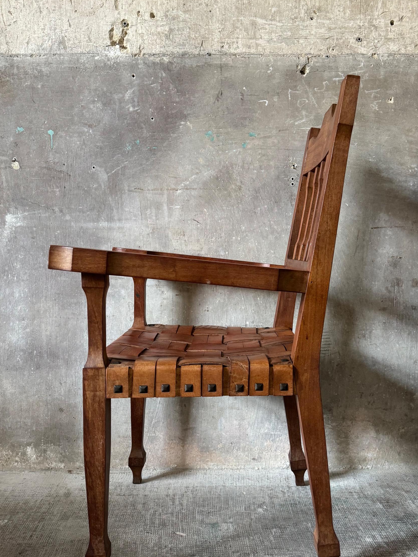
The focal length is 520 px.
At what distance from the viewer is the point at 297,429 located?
70.7 inches

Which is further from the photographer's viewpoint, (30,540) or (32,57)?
(32,57)

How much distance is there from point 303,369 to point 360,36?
4.35 ft

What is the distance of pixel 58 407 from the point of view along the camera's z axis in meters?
1.96

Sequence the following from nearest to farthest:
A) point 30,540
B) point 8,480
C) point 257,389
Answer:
point 257,389
point 30,540
point 8,480

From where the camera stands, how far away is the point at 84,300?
194 cm

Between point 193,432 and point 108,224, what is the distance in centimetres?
84

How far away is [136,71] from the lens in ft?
6.32

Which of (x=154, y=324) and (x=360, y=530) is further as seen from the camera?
(x=154, y=324)

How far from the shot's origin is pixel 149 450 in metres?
1.94

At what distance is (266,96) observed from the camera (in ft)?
6.26

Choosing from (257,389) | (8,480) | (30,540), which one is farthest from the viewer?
(8,480)

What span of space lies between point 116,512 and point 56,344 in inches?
26.0

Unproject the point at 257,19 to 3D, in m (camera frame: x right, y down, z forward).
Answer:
(0.18, -0.94, 1.91)

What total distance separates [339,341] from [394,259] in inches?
14.7

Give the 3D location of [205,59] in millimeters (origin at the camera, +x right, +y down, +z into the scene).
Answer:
(-11, -797, 1918)

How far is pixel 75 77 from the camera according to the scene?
6.34ft

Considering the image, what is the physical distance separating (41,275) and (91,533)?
100 centimetres

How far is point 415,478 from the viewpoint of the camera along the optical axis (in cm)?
182

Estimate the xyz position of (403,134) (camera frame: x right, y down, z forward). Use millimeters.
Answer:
(721, -532, 1904)

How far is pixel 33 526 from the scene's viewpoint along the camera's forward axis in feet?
5.03

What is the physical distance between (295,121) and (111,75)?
689 millimetres
